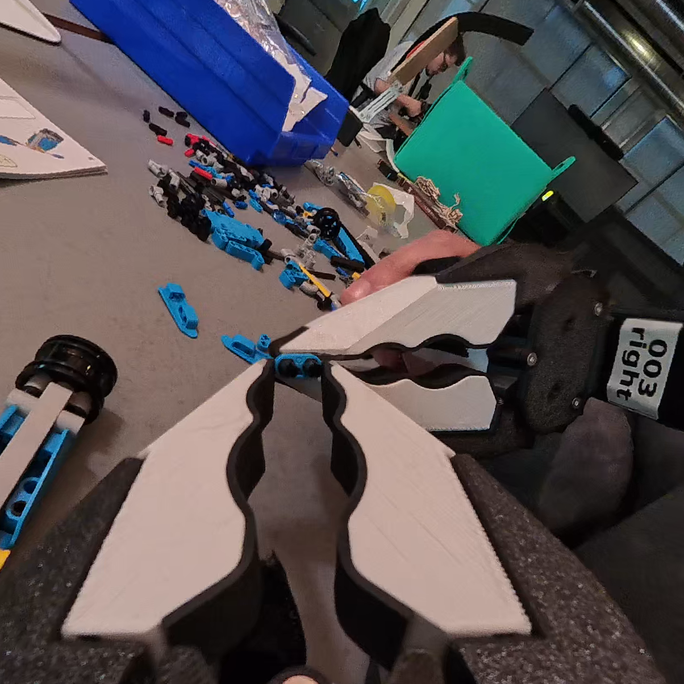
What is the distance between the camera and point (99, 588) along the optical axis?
0.198 feet

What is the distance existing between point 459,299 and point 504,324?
28 mm

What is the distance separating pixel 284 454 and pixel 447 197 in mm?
1326

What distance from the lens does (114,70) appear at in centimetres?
48.7

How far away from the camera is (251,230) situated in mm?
413

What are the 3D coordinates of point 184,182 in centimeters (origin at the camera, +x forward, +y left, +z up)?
(39.9, 13.4, 13.0)

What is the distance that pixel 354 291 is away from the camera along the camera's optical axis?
0.218 meters

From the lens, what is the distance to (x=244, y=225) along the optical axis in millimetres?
413

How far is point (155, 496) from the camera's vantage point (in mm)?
78

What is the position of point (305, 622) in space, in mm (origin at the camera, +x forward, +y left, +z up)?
(179, 16, -120)

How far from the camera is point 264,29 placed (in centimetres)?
61.4

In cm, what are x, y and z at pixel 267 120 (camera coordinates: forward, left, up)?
(51.8, 8.2, 22.7)

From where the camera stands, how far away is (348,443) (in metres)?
0.099

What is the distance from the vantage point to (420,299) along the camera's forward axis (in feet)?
0.557

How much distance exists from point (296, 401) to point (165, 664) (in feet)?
0.786
